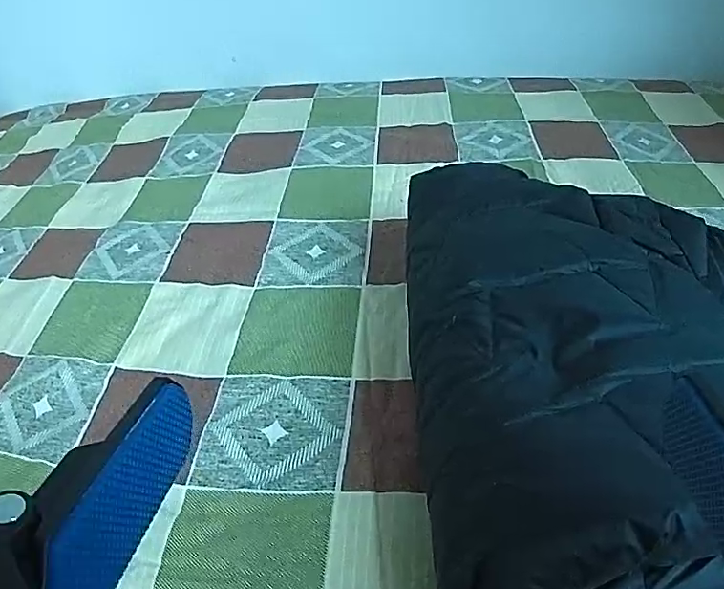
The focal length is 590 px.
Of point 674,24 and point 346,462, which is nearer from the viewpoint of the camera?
point 346,462

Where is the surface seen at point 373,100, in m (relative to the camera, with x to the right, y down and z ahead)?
(0.014, -0.275, 0.814)

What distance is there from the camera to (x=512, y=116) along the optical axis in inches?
29.18

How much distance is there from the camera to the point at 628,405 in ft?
0.842

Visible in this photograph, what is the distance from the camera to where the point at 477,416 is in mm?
286

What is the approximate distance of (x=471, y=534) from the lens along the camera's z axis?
0.797ft

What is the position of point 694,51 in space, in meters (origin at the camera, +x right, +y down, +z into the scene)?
(0.546, -0.393, 0.803)

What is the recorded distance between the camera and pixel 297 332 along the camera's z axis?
474mm

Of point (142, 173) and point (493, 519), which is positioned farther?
point (142, 173)

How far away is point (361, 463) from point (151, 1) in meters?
0.853

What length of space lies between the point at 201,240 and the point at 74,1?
2.115ft

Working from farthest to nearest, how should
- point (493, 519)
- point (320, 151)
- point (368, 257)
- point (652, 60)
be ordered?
point (652, 60) → point (320, 151) → point (368, 257) → point (493, 519)

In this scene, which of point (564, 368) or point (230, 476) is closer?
point (564, 368)

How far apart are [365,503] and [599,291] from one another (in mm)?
186

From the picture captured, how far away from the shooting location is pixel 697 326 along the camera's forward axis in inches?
11.60

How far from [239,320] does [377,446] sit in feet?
0.578

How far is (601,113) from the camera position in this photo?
0.734 m

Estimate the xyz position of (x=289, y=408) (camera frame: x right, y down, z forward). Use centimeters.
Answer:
(-5.1, 8.0, 41.0)

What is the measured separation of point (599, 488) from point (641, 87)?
76.2cm

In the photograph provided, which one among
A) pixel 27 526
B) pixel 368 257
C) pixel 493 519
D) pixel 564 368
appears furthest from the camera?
pixel 368 257

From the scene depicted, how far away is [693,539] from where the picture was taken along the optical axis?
20.3cm

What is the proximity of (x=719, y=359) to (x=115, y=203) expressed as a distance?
637 millimetres

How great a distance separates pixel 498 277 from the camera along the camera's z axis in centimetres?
35.5
